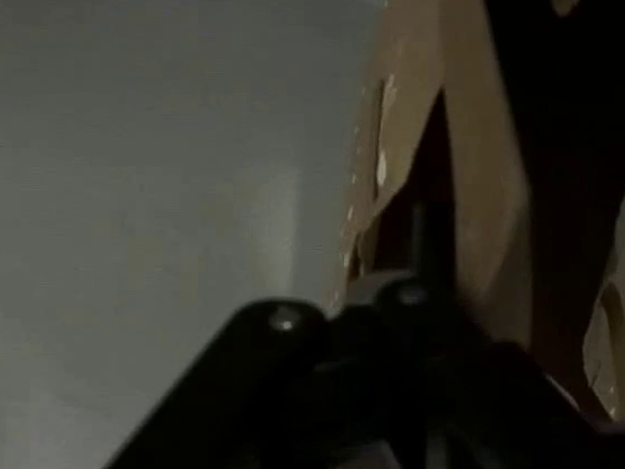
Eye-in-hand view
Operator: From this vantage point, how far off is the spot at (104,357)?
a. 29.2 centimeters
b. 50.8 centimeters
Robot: b
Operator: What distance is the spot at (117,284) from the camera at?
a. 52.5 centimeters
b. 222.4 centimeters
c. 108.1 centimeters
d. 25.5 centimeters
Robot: a
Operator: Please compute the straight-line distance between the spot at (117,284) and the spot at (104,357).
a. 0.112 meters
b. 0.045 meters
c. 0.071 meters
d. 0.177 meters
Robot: b
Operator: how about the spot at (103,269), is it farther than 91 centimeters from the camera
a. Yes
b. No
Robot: b
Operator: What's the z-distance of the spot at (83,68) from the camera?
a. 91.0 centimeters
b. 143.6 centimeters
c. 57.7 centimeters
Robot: c
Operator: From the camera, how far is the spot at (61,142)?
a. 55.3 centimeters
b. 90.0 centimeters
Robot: a
